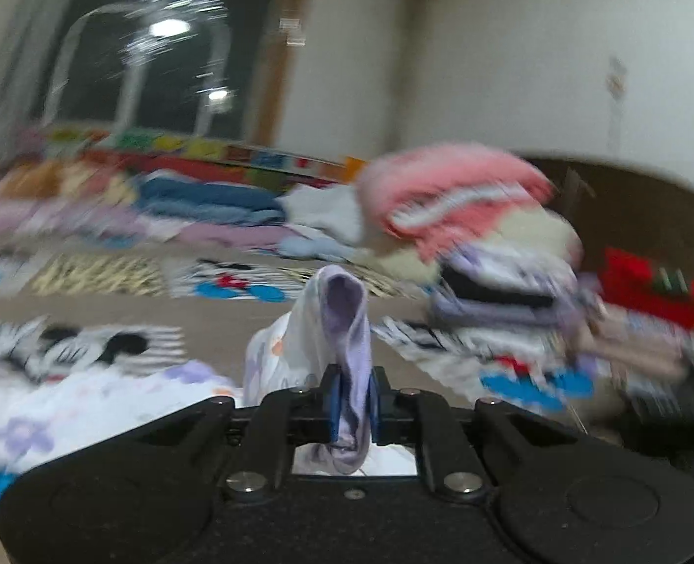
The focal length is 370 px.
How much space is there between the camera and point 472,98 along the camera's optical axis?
5.167 ft

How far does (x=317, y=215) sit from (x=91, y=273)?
94.1 cm

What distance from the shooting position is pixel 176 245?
105.9cm

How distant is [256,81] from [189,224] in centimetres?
95.5

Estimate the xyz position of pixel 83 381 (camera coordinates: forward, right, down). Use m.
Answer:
(0.252, -0.232, 0.086)

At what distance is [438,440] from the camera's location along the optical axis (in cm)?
7.2

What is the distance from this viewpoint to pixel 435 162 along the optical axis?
3.591ft

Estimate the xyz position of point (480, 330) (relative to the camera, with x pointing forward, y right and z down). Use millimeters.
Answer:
(644, 247, 89)

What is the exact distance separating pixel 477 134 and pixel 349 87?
2.559ft

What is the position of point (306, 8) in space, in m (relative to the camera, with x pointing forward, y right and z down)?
(1.592, -0.228, -1.496)

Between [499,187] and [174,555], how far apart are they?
46.51 inches

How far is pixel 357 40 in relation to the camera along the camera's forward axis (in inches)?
70.55

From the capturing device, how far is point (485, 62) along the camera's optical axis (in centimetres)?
148.6

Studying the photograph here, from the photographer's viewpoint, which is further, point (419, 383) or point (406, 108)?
point (406, 108)

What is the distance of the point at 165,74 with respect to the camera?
137.5 cm

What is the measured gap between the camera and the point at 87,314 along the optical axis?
445 millimetres

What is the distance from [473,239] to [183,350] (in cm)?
84.9

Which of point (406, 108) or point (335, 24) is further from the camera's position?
point (406, 108)

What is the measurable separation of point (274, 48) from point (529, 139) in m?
1.35

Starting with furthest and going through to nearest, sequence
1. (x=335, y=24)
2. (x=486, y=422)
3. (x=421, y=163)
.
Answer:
1. (x=335, y=24)
2. (x=421, y=163)
3. (x=486, y=422)

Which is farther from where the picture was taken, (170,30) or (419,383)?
(170,30)

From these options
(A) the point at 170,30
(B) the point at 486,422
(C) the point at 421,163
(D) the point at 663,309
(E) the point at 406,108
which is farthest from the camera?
(E) the point at 406,108

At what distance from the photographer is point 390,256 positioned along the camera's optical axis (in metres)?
1.12
